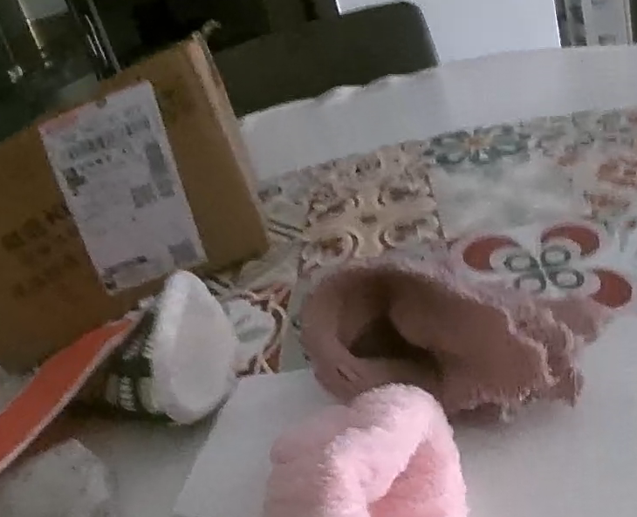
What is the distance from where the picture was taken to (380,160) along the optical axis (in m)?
0.457

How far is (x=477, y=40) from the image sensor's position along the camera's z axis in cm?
144.9

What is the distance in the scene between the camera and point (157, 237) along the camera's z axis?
34.7cm

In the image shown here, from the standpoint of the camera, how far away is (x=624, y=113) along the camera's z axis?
1.395 ft

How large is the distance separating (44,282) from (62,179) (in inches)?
3.00

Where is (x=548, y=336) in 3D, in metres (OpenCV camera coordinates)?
(0.082, 0.026, 0.179)

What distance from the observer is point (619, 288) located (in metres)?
0.232

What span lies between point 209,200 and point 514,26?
139.3 cm

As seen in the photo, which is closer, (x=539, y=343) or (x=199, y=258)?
(x=539, y=343)

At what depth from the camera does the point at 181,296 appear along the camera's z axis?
253 millimetres

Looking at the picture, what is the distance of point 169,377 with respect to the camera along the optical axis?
22.2cm

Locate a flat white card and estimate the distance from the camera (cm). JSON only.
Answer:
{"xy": [243, 472], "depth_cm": 20.8}

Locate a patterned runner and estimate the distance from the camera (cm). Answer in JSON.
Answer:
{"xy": [618, 219], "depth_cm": 28.3}

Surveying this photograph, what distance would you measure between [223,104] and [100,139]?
9.4 cm

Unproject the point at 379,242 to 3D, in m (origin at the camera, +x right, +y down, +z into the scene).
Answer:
(0.037, -0.010, 0.335)

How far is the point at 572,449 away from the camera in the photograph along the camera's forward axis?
16.7cm

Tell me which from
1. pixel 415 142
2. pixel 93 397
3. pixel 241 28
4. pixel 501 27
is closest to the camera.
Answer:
pixel 93 397

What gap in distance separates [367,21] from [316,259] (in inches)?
21.44

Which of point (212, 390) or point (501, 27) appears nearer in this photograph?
point (212, 390)

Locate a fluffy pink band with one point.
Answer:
(373, 516)
